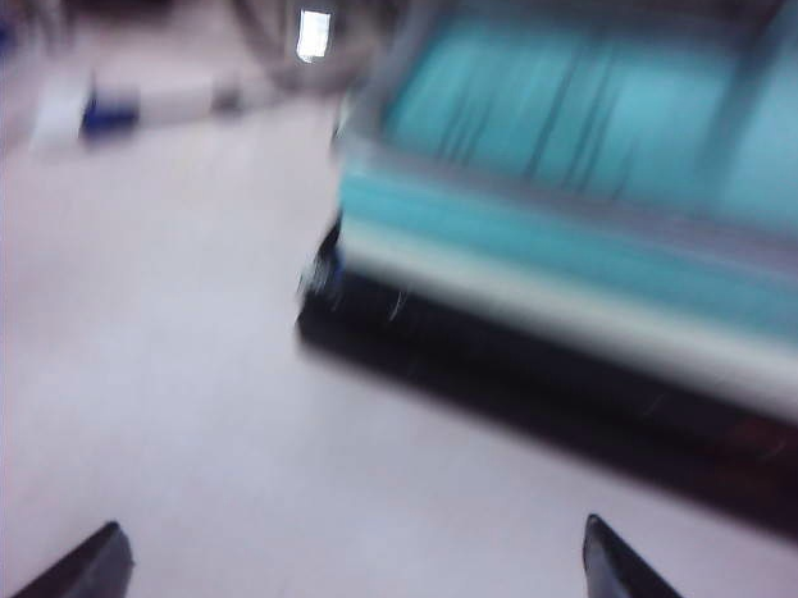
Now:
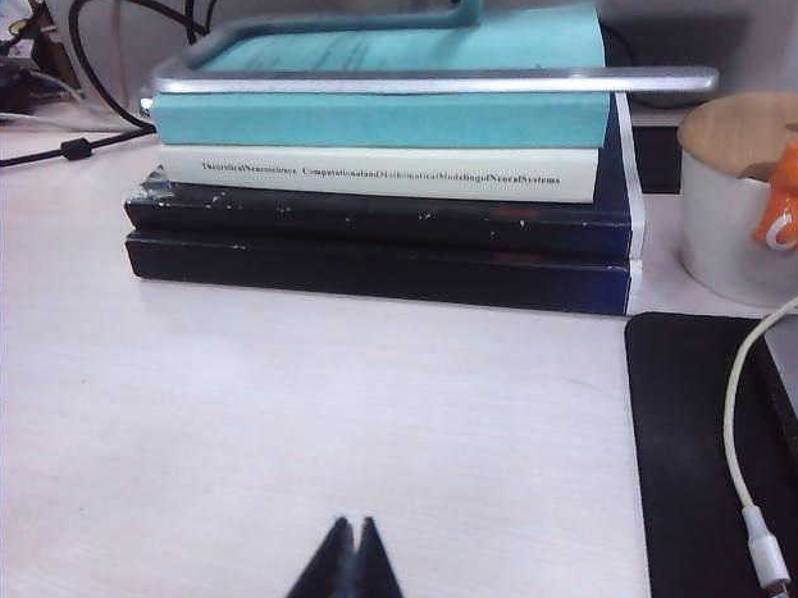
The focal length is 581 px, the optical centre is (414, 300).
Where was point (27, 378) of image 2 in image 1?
[203, 482]
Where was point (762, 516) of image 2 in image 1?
out of view
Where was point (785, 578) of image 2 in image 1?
out of view
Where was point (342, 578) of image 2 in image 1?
on the gripper
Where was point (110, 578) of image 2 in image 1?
out of view
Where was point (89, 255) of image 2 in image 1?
[252, 294]
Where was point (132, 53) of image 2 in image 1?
out of view
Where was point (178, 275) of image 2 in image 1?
[347, 362]
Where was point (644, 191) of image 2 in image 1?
out of view
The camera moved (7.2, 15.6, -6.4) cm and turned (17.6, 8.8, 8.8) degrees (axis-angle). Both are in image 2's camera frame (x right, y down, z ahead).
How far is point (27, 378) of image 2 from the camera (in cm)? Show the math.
Match in image 1: (203, 482)
Lens distortion: small
Corrected for the turn = (203, 482) rotated by (-17.6, -8.8, -8.8) degrees = (99, 781)
Parallax in y = 781 − 378 = 403 px
Pixels from centre = 781 − 300 = 481 px
Depth = (focal length × move down − pixels from centre × move ahead) ÷ parallax = (581 × 15.6 − 481 × (-6.4)) ÷ 403 = (9063.6 − (-3078.4)) ÷ 403 = 12142 ÷ 403 = 30.1 cm
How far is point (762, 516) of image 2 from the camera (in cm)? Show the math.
Match in image 1: out of view, so can't triangulate
Depth ≈ 21.2 cm
